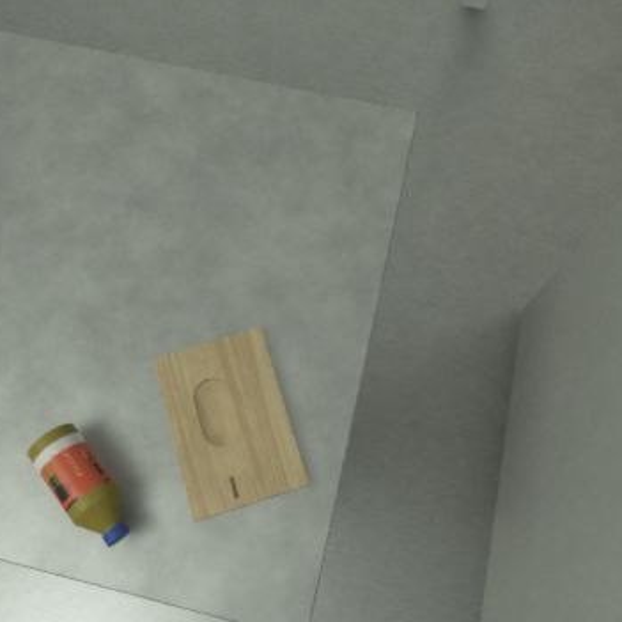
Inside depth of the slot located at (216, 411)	0.3 in
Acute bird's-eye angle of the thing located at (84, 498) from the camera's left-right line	50°
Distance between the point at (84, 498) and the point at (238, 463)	7.2 in
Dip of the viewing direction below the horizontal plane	70°
